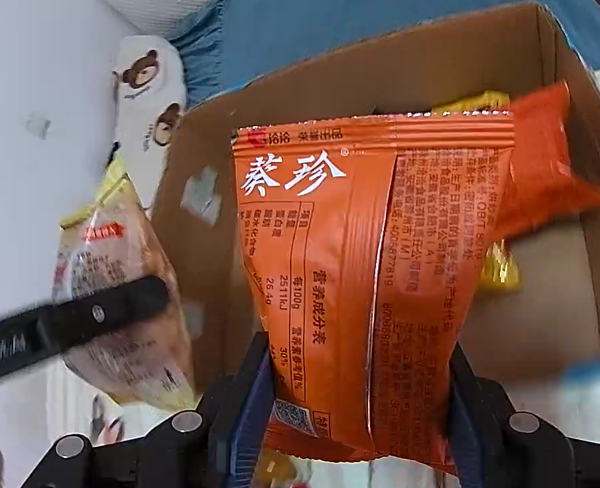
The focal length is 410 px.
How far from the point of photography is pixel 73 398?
0.51 m

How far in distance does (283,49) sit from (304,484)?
1.06m

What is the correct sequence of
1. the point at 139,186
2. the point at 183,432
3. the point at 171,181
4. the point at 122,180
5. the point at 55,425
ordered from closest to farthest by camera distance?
1. the point at 183,432
2. the point at 122,180
3. the point at 171,181
4. the point at 55,425
5. the point at 139,186

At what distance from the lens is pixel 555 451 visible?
2.32 inches

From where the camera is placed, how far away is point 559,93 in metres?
0.22

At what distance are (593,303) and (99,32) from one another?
1.75m

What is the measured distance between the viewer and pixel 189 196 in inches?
13.98

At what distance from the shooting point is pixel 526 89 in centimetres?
28.0

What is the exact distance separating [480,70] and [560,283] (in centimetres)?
17.0

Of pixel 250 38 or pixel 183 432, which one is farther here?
pixel 250 38

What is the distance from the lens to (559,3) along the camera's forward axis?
59.7 cm

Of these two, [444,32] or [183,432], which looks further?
[444,32]

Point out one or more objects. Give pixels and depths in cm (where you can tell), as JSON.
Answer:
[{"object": "orange packet", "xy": [548, 165], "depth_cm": 20.9}, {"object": "orange snack bag", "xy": [344, 265]}]

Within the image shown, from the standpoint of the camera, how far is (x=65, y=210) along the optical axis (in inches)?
45.06

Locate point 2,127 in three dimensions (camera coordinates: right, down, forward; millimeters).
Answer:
(-933, -346, 993)

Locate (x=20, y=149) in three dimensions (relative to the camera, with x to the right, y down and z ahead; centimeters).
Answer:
(-88.0, -28.4, 104.1)

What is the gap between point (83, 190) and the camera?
3.972ft

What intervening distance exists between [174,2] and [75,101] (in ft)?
1.85
